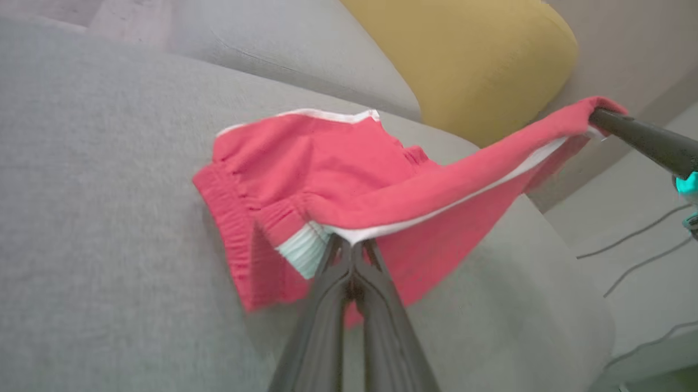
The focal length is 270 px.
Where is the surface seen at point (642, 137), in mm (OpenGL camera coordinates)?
(207, 42, -185)

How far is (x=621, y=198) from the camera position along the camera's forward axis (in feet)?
2.880

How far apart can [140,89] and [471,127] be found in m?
0.745

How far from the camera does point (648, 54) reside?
663mm

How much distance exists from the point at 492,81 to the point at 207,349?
0.781 meters

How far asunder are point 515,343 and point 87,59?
47.6 centimetres

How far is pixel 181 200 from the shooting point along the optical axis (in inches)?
7.13

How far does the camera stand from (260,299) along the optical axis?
148 millimetres

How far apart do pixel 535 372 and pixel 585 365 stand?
0.115 m

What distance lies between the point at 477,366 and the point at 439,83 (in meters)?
0.730

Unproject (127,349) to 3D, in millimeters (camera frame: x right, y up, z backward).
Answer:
(-105, -72, -122)

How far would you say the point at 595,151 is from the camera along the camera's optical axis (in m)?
0.814

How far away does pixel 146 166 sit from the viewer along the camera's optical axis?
18.6 cm

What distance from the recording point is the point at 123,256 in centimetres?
14.5

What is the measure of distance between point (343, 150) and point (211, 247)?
0.157m

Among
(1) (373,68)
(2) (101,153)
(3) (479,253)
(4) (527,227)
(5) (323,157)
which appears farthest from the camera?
(1) (373,68)

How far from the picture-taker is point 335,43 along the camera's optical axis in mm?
646

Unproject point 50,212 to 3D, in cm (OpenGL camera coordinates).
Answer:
(-16.1, -0.9, -14.0)

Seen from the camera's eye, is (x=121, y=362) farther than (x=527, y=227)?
No

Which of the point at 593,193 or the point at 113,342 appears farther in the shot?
the point at 593,193

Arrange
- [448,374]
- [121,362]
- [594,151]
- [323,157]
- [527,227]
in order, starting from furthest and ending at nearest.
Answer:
[594,151] > [527,227] > [323,157] > [448,374] > [121,362]

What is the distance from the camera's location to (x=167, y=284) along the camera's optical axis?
0.146 m

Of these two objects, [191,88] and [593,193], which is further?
[593,193]
